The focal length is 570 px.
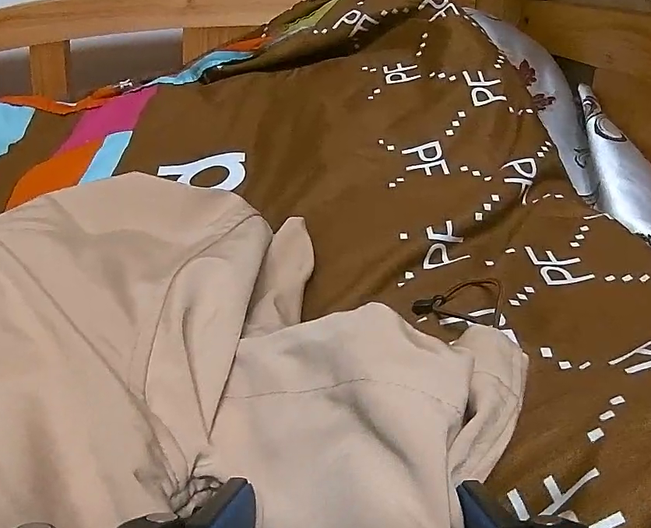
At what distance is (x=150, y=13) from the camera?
60.2 centimetres

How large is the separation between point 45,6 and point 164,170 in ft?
1.127

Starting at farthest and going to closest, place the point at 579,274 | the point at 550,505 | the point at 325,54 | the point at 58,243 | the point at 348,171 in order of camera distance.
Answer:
the point at 325,54 → the point at 348,171 → the point at 579,274 → the point at 58,243 → the point at 550,505

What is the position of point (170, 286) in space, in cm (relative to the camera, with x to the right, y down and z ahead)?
(-5.5, 0.7, 20.3)

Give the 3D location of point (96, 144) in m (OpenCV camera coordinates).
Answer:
(-0.207, -0.114, 0.495)

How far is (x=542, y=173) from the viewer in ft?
1.128

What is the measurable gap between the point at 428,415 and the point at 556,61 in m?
0.487

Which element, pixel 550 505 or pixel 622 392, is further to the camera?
pixel 622 392

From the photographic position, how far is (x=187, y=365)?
17.1 cm

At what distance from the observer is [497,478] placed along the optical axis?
146 millimetres

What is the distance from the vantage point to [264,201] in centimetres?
40.1

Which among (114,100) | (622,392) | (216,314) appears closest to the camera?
(622,392)

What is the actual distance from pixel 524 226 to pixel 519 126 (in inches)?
4.33

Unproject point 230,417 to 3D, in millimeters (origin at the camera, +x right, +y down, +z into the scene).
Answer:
(-27, 43, 158)

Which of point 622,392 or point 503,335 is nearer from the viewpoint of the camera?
point 622,392

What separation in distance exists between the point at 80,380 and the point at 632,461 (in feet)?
0.518

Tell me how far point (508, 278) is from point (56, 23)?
23.75 inches

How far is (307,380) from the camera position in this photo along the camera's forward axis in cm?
16.0

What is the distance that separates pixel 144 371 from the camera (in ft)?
0.555

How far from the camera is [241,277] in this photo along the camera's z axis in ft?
0.702

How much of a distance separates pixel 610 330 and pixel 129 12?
606 mm

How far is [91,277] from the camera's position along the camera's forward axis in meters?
0.205

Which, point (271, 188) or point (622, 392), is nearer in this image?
point (622, 392)
